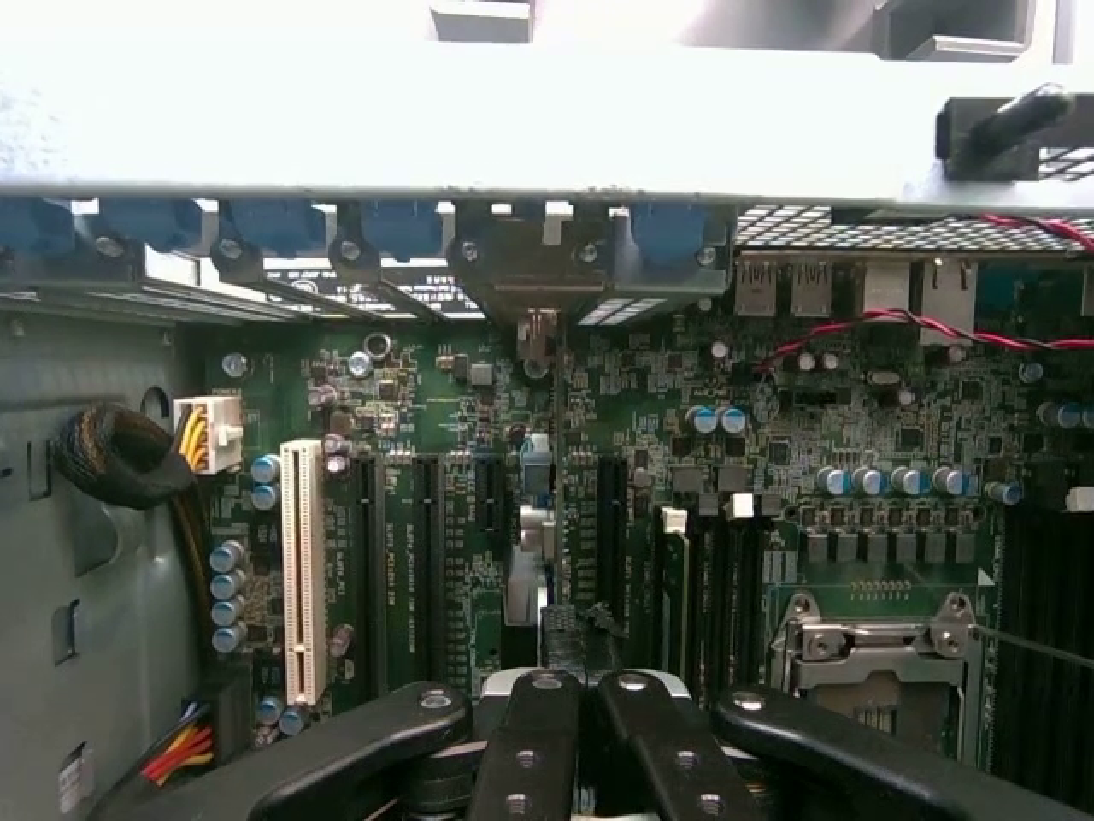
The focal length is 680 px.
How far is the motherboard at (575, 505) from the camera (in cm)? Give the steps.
True span ~ 27.4 cm
Edge pixels: (209, 494), (1004, 518)
Span in the image = sqrt((1004 - 209)**2 + (518 - 494)**2) = 795 px
Distance = focal length * true span / span in the image = 680 * 27.4 / 795 = 23.4 cm
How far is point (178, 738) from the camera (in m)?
0.198
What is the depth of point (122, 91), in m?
0.073
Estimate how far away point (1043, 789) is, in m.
0.240
